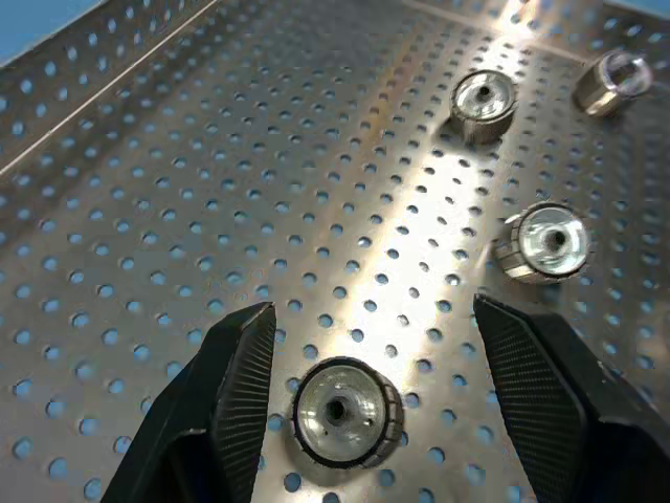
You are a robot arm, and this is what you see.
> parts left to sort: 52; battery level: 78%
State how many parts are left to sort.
There are 52 parts left to sort.
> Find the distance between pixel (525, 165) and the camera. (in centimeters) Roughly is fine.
25 centimeters or so.
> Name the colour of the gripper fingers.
Black.
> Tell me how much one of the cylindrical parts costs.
Can't tell from the photo.
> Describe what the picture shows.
Two black ribbed gripper fingers reach over a perforated metal tray holding four small cylindrical metal parts.
